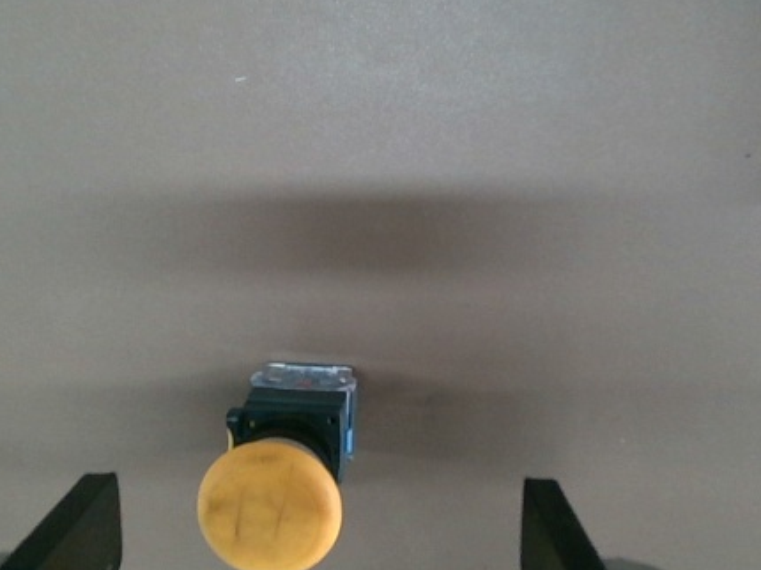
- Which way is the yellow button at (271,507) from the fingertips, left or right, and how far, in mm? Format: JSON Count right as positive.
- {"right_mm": -15}
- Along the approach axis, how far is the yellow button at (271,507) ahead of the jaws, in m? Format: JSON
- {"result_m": 0.013}
